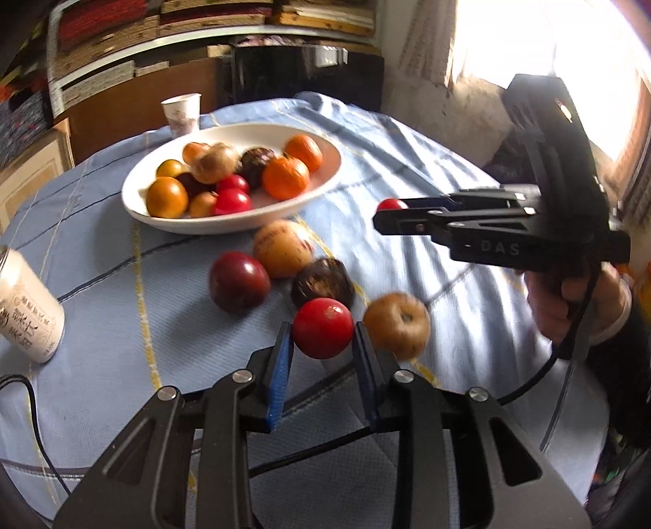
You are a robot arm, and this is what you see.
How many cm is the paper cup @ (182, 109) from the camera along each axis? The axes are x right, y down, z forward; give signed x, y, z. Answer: [-24.5, -27.8, 32.2]
